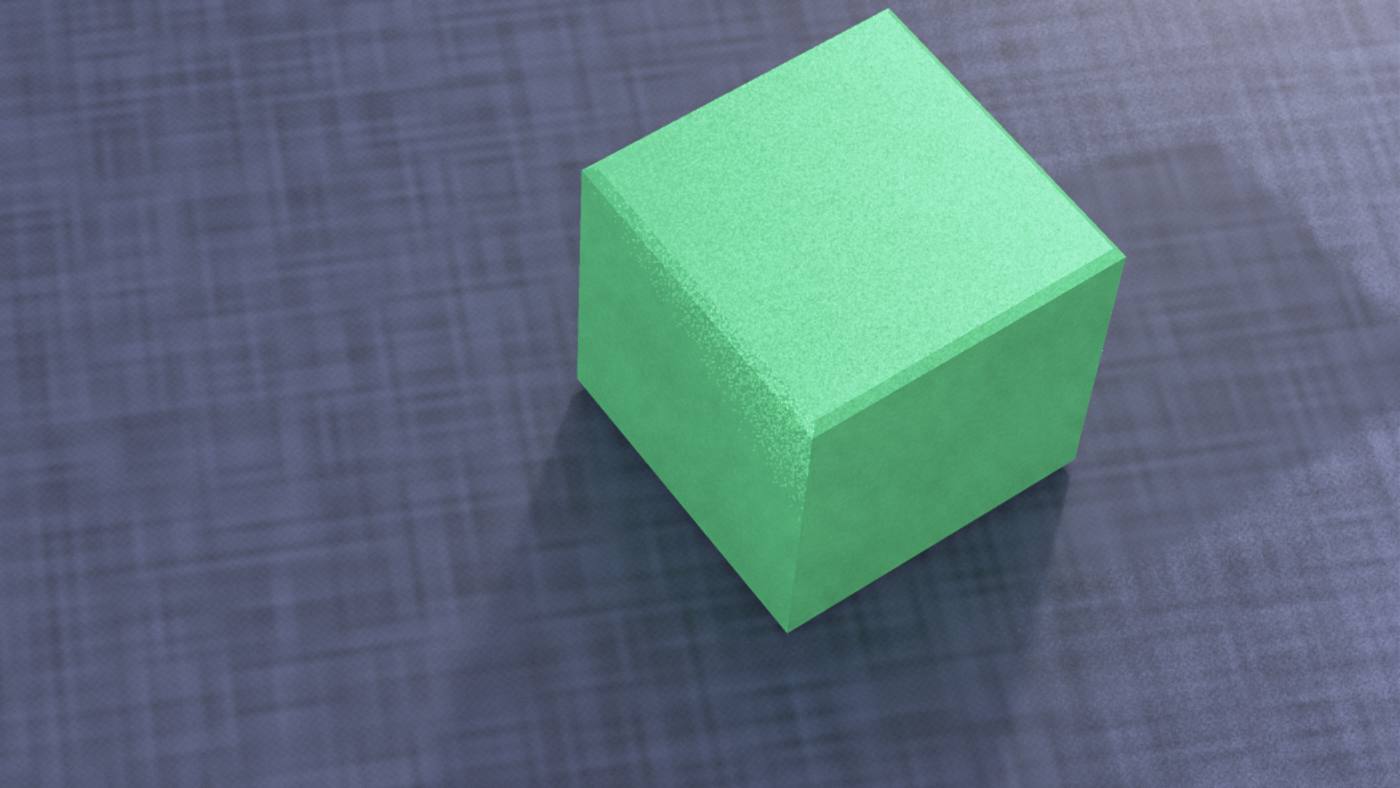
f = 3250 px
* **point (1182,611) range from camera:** 41 cm.
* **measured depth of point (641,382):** 40 cm.
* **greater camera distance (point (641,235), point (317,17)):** Point (317,17).
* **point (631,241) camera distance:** 38 cm.
